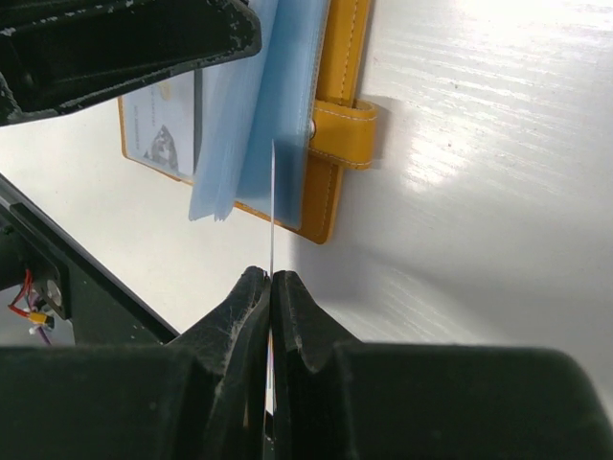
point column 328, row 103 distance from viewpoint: 15.7 cm
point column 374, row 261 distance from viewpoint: 17.7 cm
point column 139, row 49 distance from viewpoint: 12.6 cm
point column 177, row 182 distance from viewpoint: 24.2 cm
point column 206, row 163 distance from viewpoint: 19.2 cm
